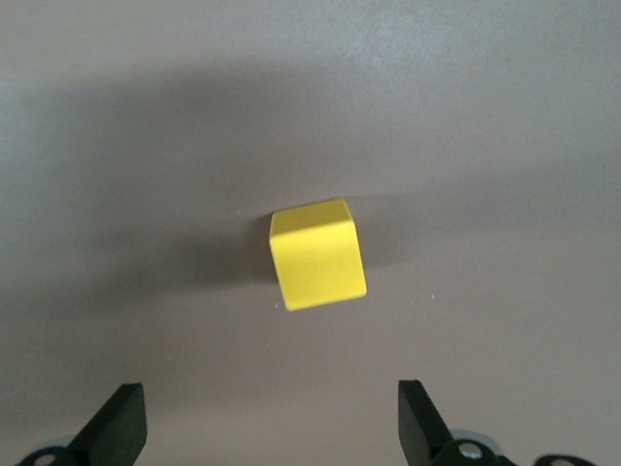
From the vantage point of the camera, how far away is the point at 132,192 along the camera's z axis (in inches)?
11.12

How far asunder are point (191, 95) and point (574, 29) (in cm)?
23.3

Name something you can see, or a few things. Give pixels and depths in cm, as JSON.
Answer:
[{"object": "brown tabletop", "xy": [521, 132], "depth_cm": 27.7}]

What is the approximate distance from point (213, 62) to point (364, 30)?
9.1cm

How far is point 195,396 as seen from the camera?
1.116 ft

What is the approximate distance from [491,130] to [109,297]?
285mm

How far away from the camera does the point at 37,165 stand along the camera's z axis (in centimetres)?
27.4

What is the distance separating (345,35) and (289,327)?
0.20 metres

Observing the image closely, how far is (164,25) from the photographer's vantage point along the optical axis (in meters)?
0.25

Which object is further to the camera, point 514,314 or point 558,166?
point 514,314

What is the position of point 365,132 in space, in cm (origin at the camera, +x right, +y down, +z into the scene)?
(3.4, -6.4, 27.4)

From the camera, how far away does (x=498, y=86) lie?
26.7cm

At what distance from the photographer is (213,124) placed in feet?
0.88

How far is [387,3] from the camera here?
24.9cm

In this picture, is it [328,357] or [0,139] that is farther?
[328,357]

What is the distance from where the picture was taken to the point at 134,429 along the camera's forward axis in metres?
0.14

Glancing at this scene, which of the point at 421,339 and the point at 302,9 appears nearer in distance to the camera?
the point at 302,9

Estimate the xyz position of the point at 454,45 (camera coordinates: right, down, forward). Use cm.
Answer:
(8.6, -11.2, 25.8)
